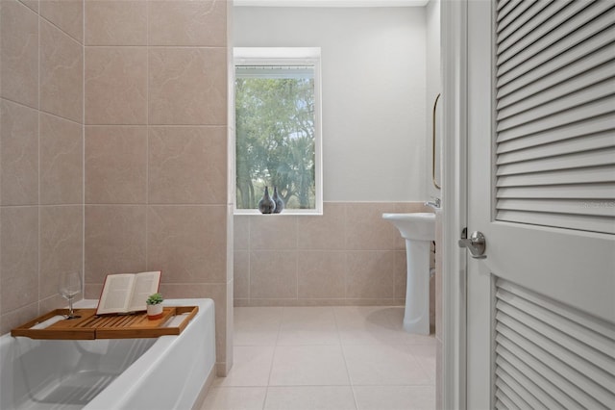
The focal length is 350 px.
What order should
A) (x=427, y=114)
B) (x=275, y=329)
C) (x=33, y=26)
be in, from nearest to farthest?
(x=33, y=26) → (x=275, y=329) → (x=427, y=114)

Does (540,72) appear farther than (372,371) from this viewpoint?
No

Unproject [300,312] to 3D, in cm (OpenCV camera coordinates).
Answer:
(-6, 93, 305)

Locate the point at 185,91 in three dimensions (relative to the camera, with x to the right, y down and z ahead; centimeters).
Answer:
(-66, -61, 190)

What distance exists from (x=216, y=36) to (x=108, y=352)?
163 centimetres

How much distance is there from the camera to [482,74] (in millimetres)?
1003

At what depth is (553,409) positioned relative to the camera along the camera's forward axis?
74 cm

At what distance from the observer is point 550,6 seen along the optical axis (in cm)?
74

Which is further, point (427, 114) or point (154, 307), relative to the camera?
point (427, 114)

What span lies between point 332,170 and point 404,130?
2.47 ft

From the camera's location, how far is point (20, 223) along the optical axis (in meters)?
1.46

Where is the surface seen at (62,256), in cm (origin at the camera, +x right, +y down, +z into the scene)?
(-120, 25, 173)

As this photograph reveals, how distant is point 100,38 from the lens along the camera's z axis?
6.16 feet

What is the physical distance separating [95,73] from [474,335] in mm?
2124

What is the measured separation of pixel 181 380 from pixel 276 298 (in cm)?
182

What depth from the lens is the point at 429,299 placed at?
2.61 m

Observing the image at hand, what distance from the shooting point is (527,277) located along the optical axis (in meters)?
0.81

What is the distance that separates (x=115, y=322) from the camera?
59.9 inches

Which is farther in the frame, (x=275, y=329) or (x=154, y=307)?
(x=275, y=329)

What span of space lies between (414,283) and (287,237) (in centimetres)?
119

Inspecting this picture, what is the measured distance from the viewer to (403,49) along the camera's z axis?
3215 mm

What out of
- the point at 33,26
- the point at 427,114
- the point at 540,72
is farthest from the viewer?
the point at 427,114

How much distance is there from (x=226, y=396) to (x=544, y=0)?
6.35ft
